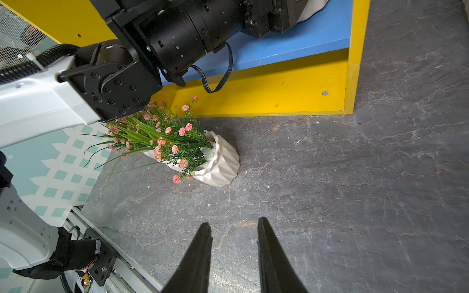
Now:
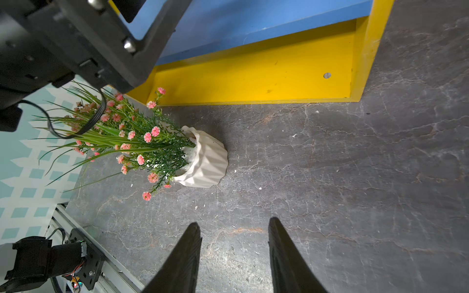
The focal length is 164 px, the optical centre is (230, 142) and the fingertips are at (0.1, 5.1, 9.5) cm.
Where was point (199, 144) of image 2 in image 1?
[218, 144]
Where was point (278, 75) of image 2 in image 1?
[285, 92]
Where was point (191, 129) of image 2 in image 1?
[211, 132]
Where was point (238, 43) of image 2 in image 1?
[254, 64]
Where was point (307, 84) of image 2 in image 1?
[309, 99]
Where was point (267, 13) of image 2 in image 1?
[277, 44]
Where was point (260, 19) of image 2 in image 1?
[272, 48]
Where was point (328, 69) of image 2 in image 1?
[326, 88]
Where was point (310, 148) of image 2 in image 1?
[311, 151]
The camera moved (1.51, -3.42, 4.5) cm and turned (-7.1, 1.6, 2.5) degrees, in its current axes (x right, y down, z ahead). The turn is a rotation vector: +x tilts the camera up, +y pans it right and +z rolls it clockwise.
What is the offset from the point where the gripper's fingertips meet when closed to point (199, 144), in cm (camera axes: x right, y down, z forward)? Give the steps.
Same point in image 1: (218, 144)
Lens distortion: small
With the camera's turn undone = (218, 144) rotated by (7.1, -1.6, -2.5) degrees = (213, 124)
Disparity in y = 124 - 144 = -20 px
Pixels from centre = 124 - 142 = -18 px
Depth = (focal length · move down - pixels from centre · move ahead) / disparity = (164 · (-3.42) - (-18) · 4.5) / (-20) = (-560.88 - (-81)) / (-20) = -479.88 / (-20) = 24.0 cm
Right of the camera = (x - centre x) · depth / focal length = (199 - 230) · 24.0 / 164 = -4.5 cm
Down from the camera = (y - centre y) · depth / focal length = (144 - 142) · 24.0 / 164 = 0.3 cm
Offset = (right, down, depth) - fingertips = (-4.5, 0.3, 24.0) - (0.1, 5.1, 9.5) = (-4.6, -4.8, 14.5) cm
Between the fingers? no
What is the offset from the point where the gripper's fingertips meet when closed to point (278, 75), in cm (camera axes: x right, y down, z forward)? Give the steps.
Same point in image 1: (285, 92)
Lens distortion: small
With the camera's turn undone = (285, 92) rotated by (7.1, -1.6, -2.5) degrees = (280, 67)
Disparity in y = 67 - 75 = -8 px, too small to triangulate
Estimated depth ≈ 29.1 cm
Right of the camera ≈ 8.6 cm
Down from the camera ≈ -11.0 cm
Offset = (right, down, depth) - fingertips = (8.6, -11.0, 29.1) - (0.1, 5.1, 9.5) = (8.5, -16.1, 19.6) cm
Between the fingers? no
